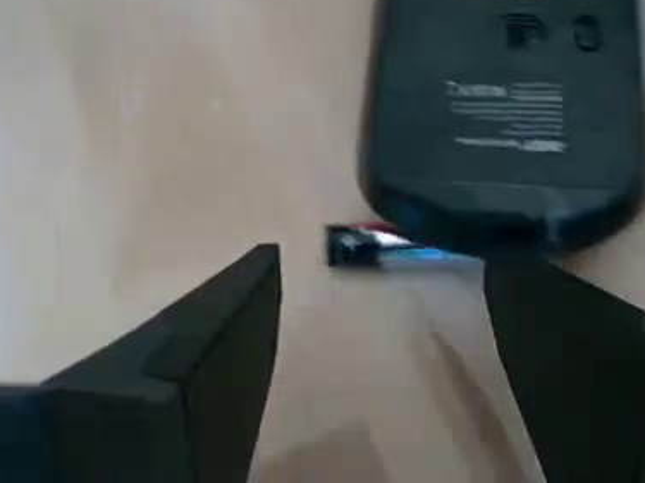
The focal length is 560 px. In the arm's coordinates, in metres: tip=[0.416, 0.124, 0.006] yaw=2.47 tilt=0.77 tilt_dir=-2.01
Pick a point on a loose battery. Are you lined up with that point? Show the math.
Loose battery: pixel (380, 246)
Spot straight below the gripper: (410, 290)
Gap right in the image ≈ -0.007 m
Gap up in the image ≈ 0.010 m
Image right, in the arm's axes = (cos(yaw), sin(yaw)) = (cos(2.47), sin(2.47)) = (-0.783, 0.622)
Image up, in the arm's axes = (-sin(yaw), cos(yaw)) = (-0.622, -0.783)
Move = gap right × image right + gap up × image up = -0.007 × (-0.783, 0.622) + 0.010 × (-0.622, -0.783) = (-0.001, -0.012) m
New position = tip + move = (0.416, 0.124) + (-0.001, -0.012) = (0.415, 0.112) m
Length of the move = √((-0.001)² + (-0.012)²) = 0.012 m
Lined up (within 0.02 m)? 0.012 < 0.02, so yes
